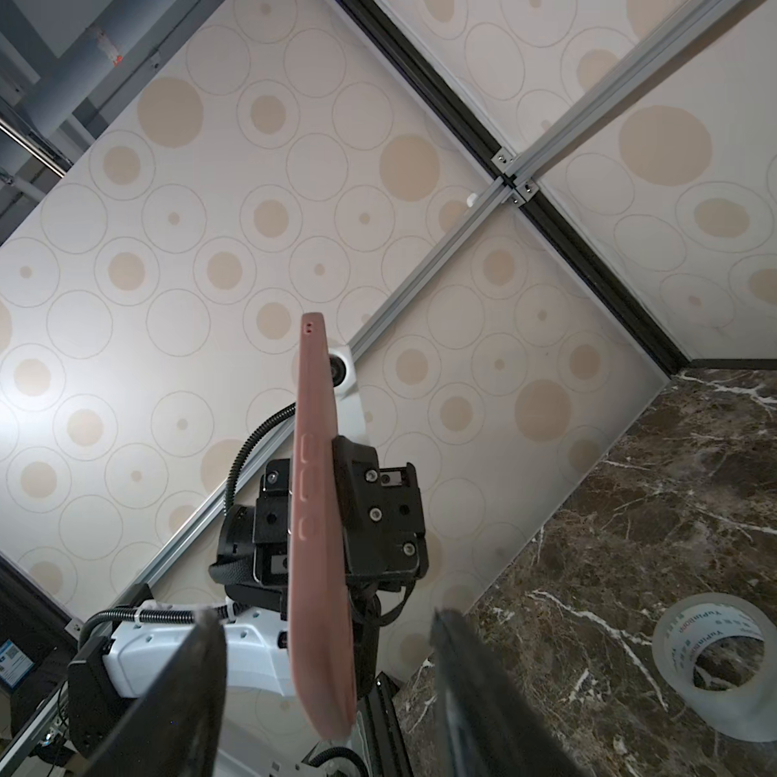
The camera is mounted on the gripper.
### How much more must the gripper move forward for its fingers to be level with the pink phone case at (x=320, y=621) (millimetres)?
12 mm.

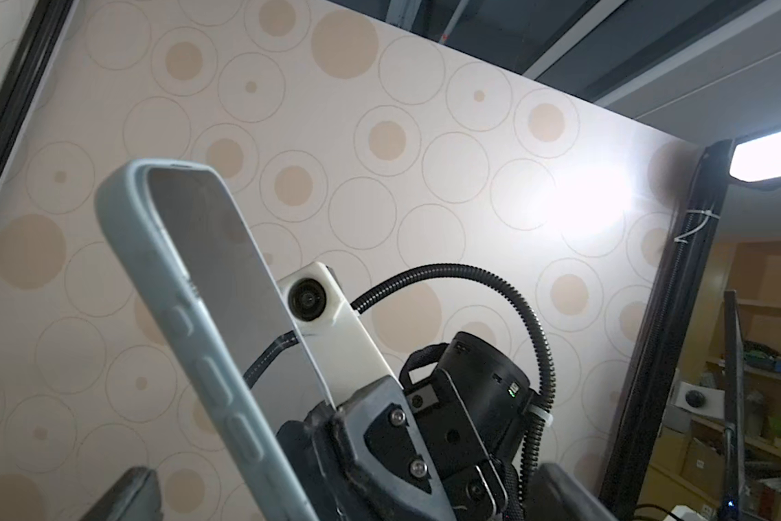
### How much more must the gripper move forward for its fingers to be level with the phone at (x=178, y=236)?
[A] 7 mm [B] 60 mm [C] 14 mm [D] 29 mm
D

